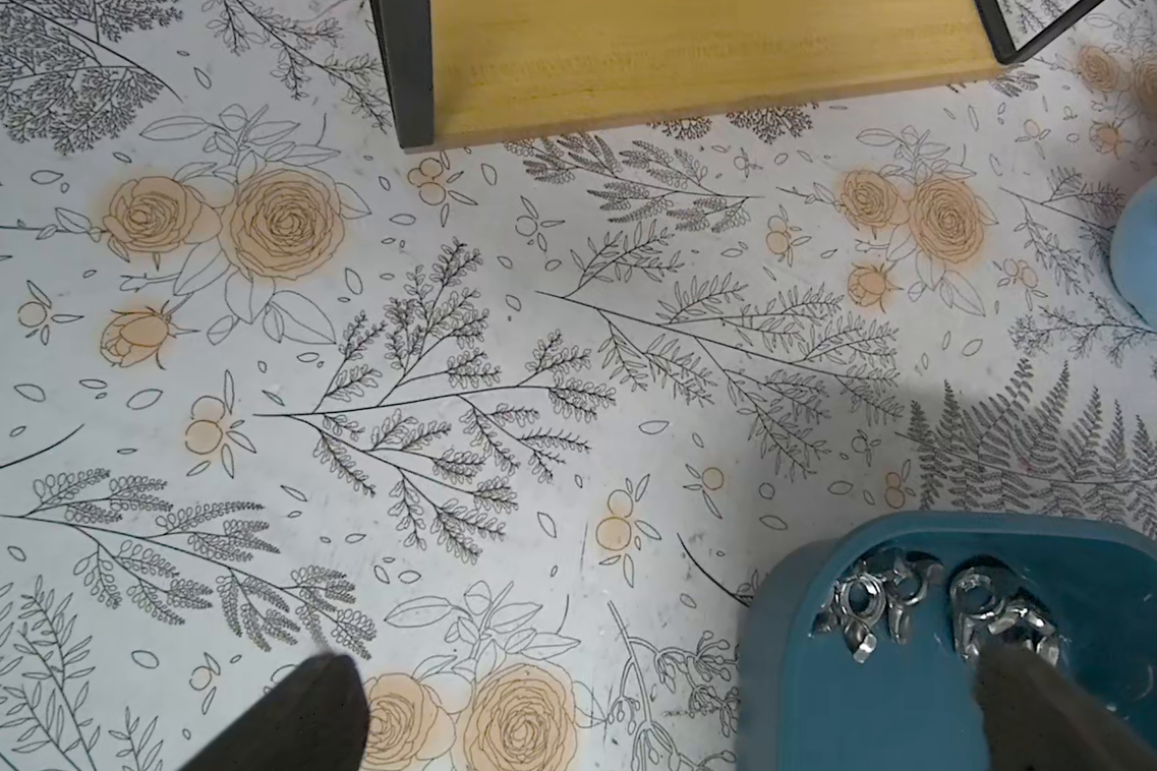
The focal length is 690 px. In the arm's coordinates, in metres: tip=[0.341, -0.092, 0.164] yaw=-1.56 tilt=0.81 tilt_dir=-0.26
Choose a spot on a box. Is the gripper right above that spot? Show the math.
Box: at (860, 734)
Spot straight below the gripper: (533, 580)
Offset right in the picture ≈ 0.117 m
Offset up in the picture ≈ -0.050 m
Picture right, in the arm's axes = (cos(yaw), sin(yaw)) = (cos(-1.56), sin(-1.56)) = (0.011, -1.000)
Picture up, in the arm's axes = (-sin(yaw), cos(yaw)) = (1.000, 0.011)
Move = offset right × picture right + offset up × picture up = 0.117 × (0.011, -1.000) + (-0.050) × (1.000, 0.011) = (-0.049, -0.118) m
Target = tip + move = (0.341, -0.092) + (-0.049, -0.118) = (0.292, -0.210) m
Distance to move = √((-0.049)² + (-0.118)²) = 0.128 m
Lined up (within 0.02 m)? 0.128 ≥ 0.02, so no
